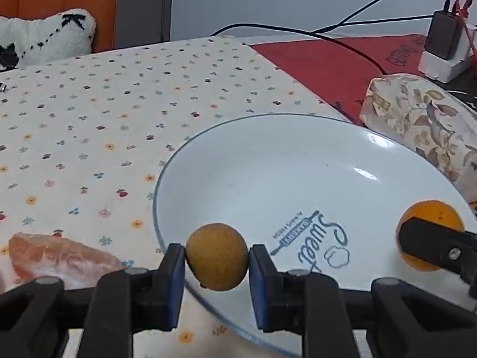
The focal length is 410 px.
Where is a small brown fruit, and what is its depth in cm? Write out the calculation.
Position in the image: (217, 256)
Edges: (203, 226), (234, 288)
Span in pixels = sqrt((234 - 203)^2 + (288 - 226)^2) = 69 px
Physical span: about 2.6 cm
Depth = focal length * physical span / span in pixels = 410 * 2.6 / 69 = 15.4 cm
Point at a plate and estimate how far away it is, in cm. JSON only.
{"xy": [268, 142], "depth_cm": 30.0}
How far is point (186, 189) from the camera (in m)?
0.249
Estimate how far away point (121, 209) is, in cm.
26.7
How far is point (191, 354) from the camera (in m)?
0.188
